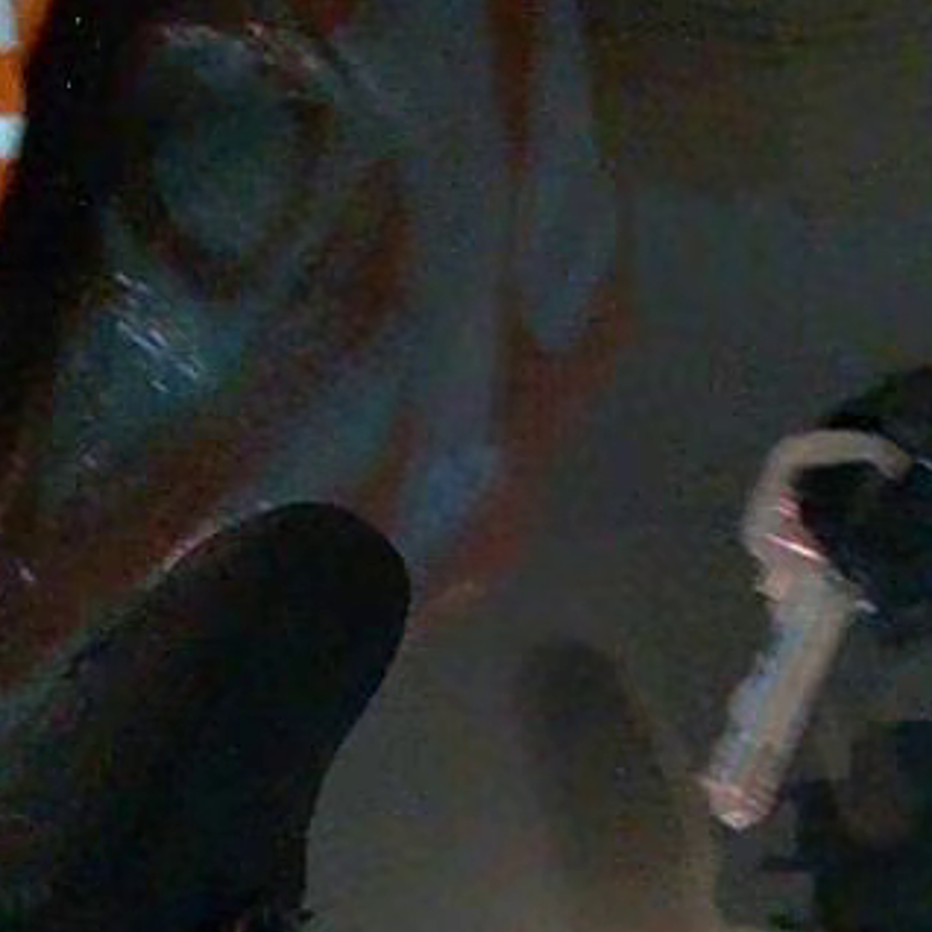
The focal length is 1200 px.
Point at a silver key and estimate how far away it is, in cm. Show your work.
Pixel: (813, 602)
Edge pixels: (722, 821), (843, 432)
Span in pixels = sqrt((843 - 722)^2 + (821 - 432)^2) = 407 px
Actual span ≈ 5.1 cm
Depth = focal length * actual span / span in pixels = 1200 * 5.1 / 407 = 15.0 cm
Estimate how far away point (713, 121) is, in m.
0.168
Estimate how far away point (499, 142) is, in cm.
17.6
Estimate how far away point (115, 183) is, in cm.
19.2
